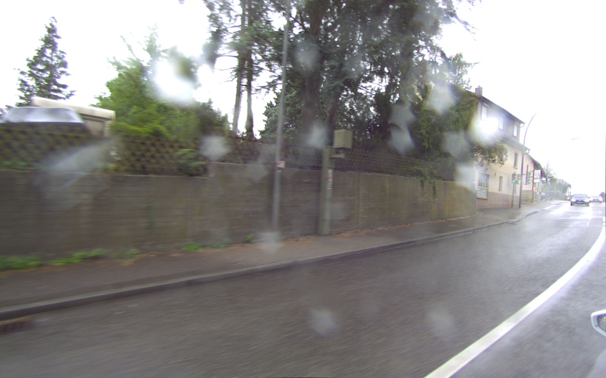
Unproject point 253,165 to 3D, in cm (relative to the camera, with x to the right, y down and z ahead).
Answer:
(-137, -65, 820)

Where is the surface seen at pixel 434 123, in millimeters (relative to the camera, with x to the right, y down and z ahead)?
(7114, -3603, 17097)

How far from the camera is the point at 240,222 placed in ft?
25.9

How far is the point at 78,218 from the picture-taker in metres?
5.72

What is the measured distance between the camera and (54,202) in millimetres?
5530

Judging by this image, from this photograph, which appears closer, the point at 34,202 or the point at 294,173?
the point at 34,202

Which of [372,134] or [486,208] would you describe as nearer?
[372,134]

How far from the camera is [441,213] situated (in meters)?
16.1

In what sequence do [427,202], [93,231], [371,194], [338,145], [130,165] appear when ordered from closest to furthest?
[93,231] < [130,165] < [338,145] < [371,194] < [427,202]

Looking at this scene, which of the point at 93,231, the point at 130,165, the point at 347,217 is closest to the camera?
the point at 93,231

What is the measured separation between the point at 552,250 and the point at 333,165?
6.41 meters

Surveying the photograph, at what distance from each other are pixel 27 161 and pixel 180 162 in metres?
2.58

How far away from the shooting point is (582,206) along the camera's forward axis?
2784 centimetres

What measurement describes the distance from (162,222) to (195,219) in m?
0.71

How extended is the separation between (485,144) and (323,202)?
14.4 meters

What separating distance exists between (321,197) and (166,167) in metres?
4.39

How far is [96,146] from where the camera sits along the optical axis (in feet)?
19.6

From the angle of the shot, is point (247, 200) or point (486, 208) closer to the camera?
point (247, 200)

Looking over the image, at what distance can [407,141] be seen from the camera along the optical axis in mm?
15455

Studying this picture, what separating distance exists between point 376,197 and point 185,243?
7434 mm

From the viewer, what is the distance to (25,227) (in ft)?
17.3

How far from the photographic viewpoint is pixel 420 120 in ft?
50.2

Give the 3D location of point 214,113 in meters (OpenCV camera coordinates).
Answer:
(-2.37, -1.95, 8.07)
